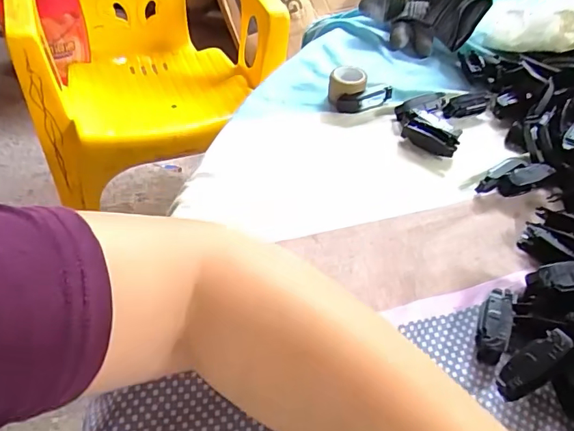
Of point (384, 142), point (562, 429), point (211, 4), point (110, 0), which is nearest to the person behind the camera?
point (562, 429)

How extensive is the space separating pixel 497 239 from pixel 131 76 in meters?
1.143

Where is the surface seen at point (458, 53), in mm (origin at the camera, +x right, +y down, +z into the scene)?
(191, -181, 541)

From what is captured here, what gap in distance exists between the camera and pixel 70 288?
0.178m

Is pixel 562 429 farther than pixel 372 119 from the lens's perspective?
No

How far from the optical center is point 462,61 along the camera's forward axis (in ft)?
1.748

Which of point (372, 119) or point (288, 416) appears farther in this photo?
point (372, 119)

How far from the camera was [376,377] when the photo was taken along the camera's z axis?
18.9 centimetres

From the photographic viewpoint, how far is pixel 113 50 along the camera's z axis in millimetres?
1278

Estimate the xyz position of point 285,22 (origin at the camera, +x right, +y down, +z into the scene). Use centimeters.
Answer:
(-0.2, -43.8, 110.3)

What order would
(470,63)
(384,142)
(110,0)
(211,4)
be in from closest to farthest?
(384,142) < (470,63) < (110,0) < (211,4)

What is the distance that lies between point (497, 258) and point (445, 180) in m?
0.085

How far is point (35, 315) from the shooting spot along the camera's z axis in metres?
0.170

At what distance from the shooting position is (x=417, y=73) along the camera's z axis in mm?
529

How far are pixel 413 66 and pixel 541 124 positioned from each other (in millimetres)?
154

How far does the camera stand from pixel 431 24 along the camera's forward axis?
0.542 metres

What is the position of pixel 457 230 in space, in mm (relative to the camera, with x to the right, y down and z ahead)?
(127, 11, 361)

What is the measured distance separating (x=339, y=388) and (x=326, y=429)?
23 mm

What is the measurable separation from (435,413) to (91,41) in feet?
4.306

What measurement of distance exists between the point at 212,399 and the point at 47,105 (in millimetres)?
916

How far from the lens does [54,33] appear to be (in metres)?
1.741

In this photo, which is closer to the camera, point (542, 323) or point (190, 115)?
point (542, 323)

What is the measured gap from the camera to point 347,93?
0.453 metres
